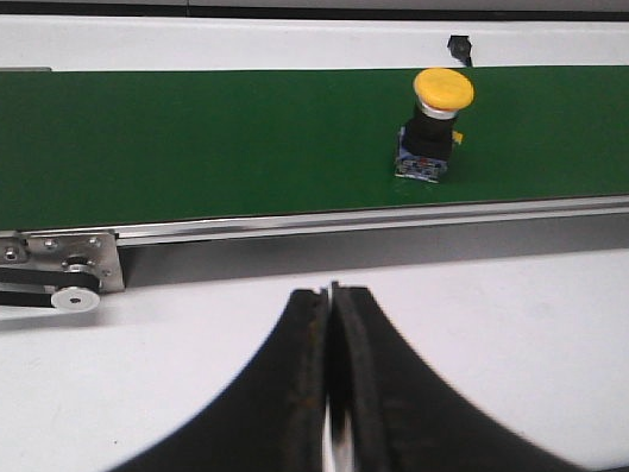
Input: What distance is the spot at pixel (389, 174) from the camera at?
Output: About 405 millimetres
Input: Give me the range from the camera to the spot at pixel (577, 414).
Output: About 388 millimetres
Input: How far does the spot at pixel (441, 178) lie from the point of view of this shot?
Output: About 407 millimetres
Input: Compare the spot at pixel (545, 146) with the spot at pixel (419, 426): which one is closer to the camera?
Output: The spot at pixel (419, 426)
